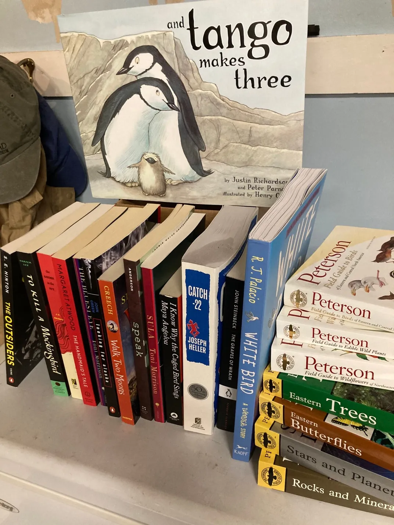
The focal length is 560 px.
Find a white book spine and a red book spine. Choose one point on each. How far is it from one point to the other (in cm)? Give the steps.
White book spine: at (199, 347), depth ≈ 64.3 cm
Red book spine: at (153, 344), depth ≈ 67.2 cm
Difference in the image plane ≈ 5.5 cm
Depth difference = 67.2 - 64.3 = 2.9 cm
Distance = √(difference in the image plane² + depth difference²) = √(5.5² + 2.9²) = 6.2 cm
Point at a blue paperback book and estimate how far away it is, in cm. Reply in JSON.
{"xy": [268, 287], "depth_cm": 56.3}
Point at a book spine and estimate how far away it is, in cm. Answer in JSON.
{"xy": [251, 349], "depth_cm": 60.2}
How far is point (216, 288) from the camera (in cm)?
60.5
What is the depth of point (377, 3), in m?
0.682
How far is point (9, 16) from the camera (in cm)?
82.7
